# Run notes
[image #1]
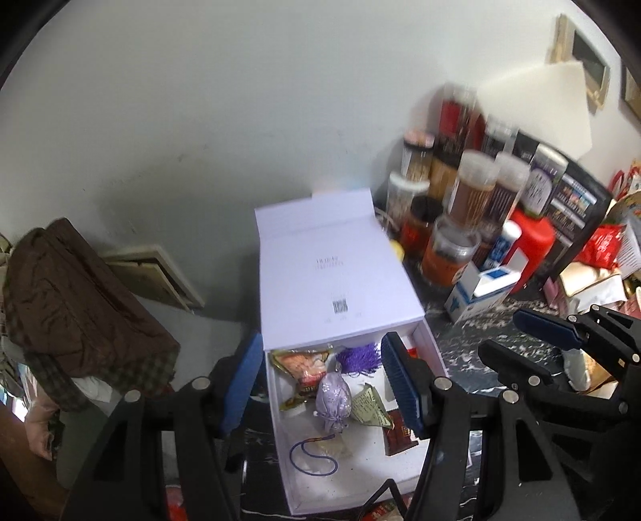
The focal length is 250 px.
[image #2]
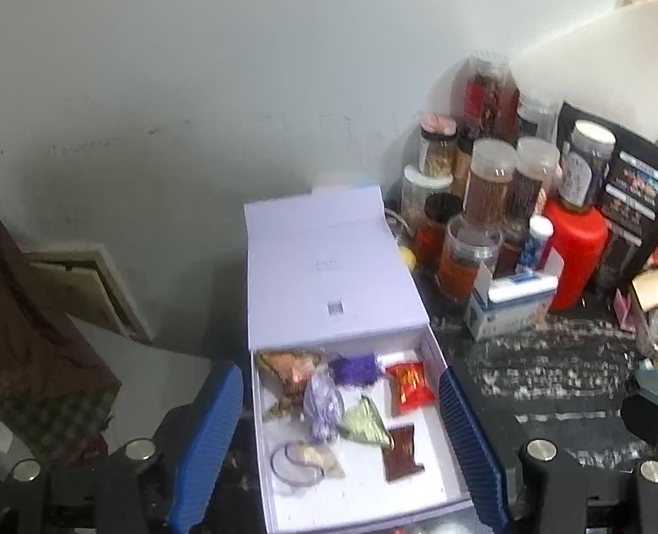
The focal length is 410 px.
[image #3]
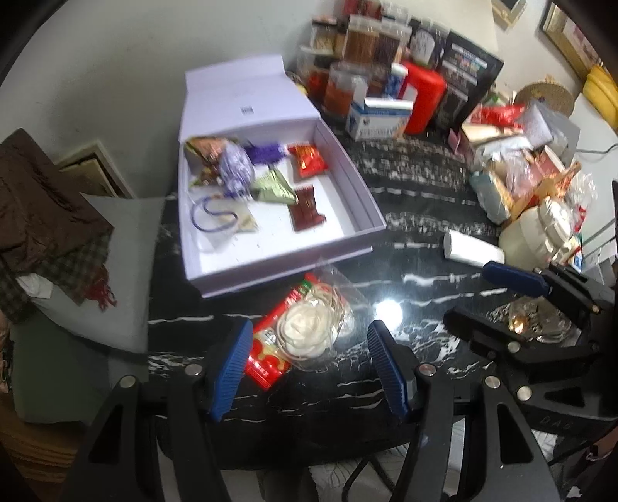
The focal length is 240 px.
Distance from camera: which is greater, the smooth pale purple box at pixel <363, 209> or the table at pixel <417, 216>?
the table
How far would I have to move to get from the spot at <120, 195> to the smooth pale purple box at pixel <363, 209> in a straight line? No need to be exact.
about 38 inches
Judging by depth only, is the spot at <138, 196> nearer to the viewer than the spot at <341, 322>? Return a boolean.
false
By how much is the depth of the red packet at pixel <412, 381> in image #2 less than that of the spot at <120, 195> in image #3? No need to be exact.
10 inches
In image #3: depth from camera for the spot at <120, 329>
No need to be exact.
about 18 inches
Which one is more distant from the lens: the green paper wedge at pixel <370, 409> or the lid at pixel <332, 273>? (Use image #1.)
the lid
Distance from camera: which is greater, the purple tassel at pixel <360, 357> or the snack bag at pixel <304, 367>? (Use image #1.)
the purple tassel
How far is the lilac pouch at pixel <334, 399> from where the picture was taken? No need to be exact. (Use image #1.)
about 10 inches
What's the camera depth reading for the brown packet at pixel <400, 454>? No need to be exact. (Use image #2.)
about 16 inches
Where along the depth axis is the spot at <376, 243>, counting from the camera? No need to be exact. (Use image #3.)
about 12 inches
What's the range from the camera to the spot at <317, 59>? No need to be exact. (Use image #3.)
about 14 inches
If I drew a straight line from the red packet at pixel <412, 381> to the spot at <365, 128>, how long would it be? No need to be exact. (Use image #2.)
about 16 inches
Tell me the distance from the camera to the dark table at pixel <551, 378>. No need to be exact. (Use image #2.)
about 19 inches
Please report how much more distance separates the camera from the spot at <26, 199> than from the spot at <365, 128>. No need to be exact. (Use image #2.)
about 5 inches
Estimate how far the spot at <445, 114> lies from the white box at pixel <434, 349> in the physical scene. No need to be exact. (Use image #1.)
about 15 inches
